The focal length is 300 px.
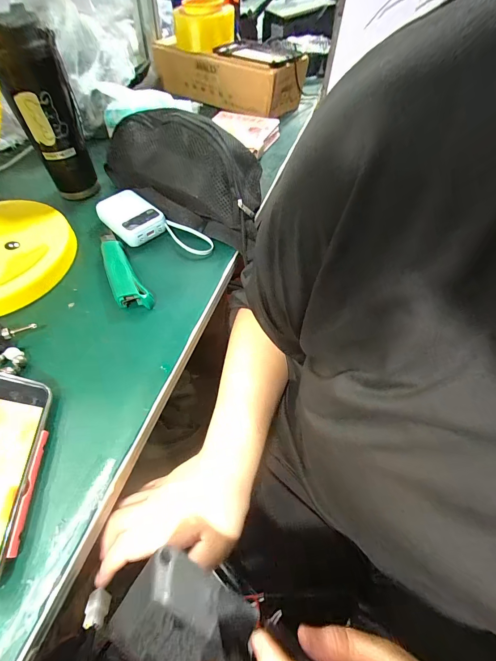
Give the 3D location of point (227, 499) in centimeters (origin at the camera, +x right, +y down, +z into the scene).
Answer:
(-2.0, 15.1, 24.7)

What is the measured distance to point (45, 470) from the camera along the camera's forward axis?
23.3 centimetres

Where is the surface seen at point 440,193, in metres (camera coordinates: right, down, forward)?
(0.083, -0.058, 0.149)

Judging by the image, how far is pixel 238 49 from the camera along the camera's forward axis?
0.655 meters

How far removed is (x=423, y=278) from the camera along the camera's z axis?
15.8cm

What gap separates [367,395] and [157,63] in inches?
30.92

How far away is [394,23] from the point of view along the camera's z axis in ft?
1.874

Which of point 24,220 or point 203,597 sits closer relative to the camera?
point 203,597

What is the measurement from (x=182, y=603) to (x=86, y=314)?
0.303 m

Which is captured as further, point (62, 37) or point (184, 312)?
point (62, 37)

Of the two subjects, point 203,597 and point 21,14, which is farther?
point 21,14

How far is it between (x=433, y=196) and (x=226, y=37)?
797 millimetres

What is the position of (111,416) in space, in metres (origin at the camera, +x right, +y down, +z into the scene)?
(-0.134, 0.085, 0.270)

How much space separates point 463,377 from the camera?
0.157 m

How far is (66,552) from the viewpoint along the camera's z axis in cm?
19.9

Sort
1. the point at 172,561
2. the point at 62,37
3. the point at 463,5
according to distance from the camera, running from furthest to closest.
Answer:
the point at 62,37 → the point at 172,561 → the point at 463,5

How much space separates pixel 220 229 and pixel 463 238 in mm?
324

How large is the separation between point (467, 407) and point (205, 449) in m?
0.215

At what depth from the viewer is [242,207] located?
1.332ft

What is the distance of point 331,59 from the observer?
0.615 meters

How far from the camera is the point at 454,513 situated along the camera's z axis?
6.93 inches

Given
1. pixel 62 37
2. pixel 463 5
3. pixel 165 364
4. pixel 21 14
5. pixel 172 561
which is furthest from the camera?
pixel 62 37

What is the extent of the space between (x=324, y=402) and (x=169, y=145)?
401mm
